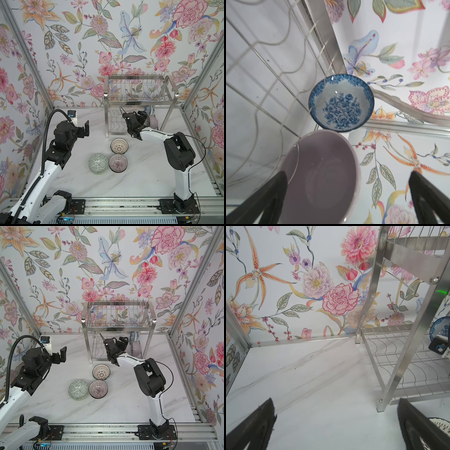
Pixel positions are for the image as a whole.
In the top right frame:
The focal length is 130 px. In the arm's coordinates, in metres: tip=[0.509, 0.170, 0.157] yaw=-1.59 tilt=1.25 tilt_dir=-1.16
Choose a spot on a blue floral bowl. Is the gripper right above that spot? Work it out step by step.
Blue floral bowl: at (341, 104)
Where the gripper would land: (228, 151)
Offset right in the picture ≈ 0.165 m
Offset up in the picture ≈ 0.042 m
Picture right, in the arm's axes = (cos(yaw), sin(yaw)) = (cos(-1.59), sin(-1.59)) = (-0.019, -1.000)
Picture up, in the arm's axes = (-sin(yaw), cos(yaw)) = (1.000, -0.019)
Move = offset right * picture right + offset up * picture up = 0.165 * (-0.019, -1.000) + 0.042 * (1.000, -0.019) = (0.039, -0.166) m
Target = tip + move = (0.509, 0.170) + (0.039, -0.166) = (0.548, 0.004) m
Distance to move = sqrt(0.039^2 + (-0.166)^2) = 0.171 m
Lined up (within 0.02 m)? 0.171 >= 0.02, so no
